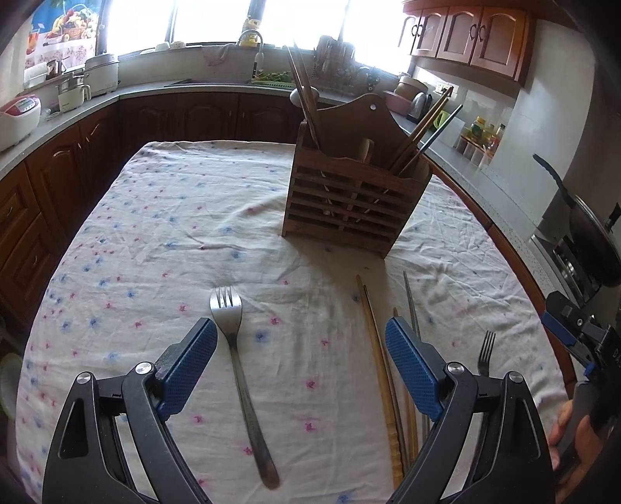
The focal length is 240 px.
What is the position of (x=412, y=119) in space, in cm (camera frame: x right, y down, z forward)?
(70.0, -82.7, 118.3)

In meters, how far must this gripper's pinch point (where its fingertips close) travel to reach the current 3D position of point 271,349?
0.08

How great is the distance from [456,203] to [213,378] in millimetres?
625

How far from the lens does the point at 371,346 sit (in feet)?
0.70

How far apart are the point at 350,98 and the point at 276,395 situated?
155.4 centimetres

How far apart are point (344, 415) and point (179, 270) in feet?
0.69

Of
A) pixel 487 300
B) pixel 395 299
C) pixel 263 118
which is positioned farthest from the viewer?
pixel 263 118

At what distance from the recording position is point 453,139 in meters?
0.90

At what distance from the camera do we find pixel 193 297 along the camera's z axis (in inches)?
8.36

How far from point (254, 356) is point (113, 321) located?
0.463 feet

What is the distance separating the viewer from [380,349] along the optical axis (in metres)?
0.21

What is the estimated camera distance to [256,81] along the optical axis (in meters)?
1.07

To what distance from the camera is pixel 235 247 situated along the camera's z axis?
0.27 meters

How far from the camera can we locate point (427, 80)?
1.29 metres

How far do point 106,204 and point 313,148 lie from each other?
12.55 inches

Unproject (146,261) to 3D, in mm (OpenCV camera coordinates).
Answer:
(-168, 8, 227)

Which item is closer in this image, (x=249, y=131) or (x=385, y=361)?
(x=385, y=361)

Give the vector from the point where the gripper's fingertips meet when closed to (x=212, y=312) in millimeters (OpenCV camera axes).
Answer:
(-74, 15, 63)

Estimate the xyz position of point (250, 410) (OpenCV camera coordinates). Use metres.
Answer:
(-0.037, 0.120, 0.153)

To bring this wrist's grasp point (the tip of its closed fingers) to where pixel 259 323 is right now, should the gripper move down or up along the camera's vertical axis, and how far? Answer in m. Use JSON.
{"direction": "down", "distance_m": 0.028}

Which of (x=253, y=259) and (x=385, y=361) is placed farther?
(x=253, y=259)

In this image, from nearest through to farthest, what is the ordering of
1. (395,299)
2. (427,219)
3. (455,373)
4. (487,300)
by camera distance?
(455,373) < (395,299) < (487,300) < (427,219)

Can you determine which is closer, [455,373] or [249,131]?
[455,373]

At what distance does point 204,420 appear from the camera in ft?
0.46

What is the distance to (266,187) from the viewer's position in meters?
0.37

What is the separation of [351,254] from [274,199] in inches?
5.38

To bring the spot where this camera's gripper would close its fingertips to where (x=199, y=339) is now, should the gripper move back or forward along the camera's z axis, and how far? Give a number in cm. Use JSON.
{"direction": "back", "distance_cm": 3.8}
